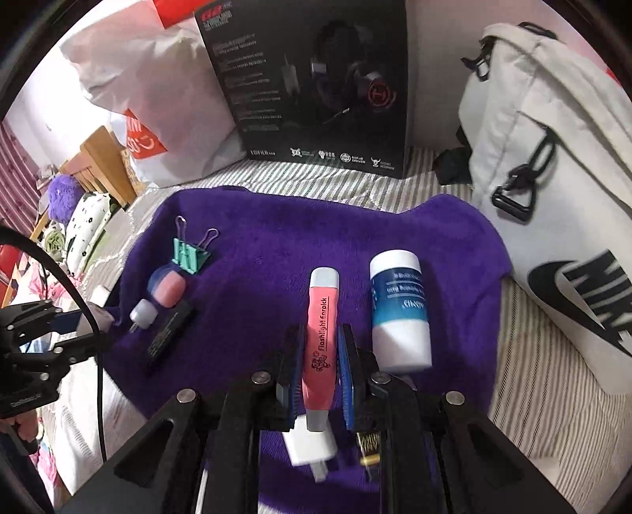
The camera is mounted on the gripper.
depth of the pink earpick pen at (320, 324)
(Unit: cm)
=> Its depth is about 12.1 cm.
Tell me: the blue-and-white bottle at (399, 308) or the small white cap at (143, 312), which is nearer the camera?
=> I'd say the blue-and-white bottle.
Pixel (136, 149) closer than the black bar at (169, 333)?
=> No.
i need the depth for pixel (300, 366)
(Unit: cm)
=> 9.5 cm from the camera.
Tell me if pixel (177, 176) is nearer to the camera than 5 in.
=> No.
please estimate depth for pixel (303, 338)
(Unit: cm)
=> Its depth is about 11.1 cm.
